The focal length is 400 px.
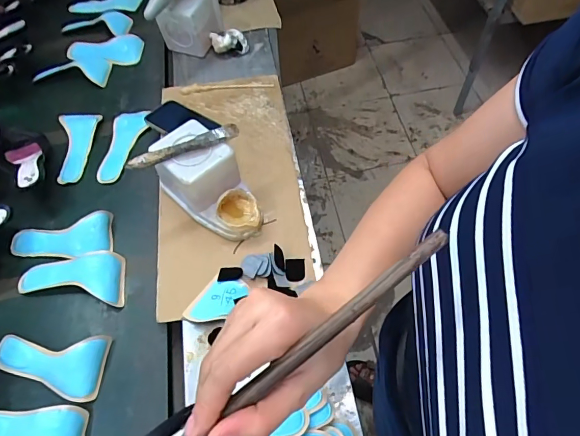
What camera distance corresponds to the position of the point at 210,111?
820 millimetres

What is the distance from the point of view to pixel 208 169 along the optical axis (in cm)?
61.8

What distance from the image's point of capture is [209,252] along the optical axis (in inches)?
25.96

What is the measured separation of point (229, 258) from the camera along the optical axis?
2.124 ft

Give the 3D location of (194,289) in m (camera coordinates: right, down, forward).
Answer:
(-0.150, 0.112, 0.625)

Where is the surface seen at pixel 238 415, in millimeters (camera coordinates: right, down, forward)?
(-28, 108, 217)

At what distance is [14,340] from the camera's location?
611mm

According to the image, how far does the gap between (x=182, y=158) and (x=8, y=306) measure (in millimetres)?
380

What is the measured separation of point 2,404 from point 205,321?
0.315m

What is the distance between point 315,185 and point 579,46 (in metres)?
1.409

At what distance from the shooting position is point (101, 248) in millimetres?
670

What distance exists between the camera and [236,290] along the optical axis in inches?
23.58

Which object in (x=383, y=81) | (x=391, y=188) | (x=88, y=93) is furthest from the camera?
(x=383, y=81)

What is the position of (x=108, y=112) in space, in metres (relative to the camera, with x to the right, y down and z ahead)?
(-0.402, -0.234, 0.876)

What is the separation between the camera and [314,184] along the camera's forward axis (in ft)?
5.363

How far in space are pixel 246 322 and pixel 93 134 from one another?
2.559ft

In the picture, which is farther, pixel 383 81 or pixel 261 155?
pixel 383 81

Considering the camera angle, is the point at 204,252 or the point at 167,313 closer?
the point at 167,313

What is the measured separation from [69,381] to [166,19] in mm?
713

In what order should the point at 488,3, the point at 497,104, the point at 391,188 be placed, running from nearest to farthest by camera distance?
the point at 497,104, the point at 391,188, the point at 488,3

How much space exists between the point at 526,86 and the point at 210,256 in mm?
512

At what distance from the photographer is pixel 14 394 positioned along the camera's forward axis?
58.1 centimetres

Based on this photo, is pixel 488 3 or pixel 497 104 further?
pixel 488 3
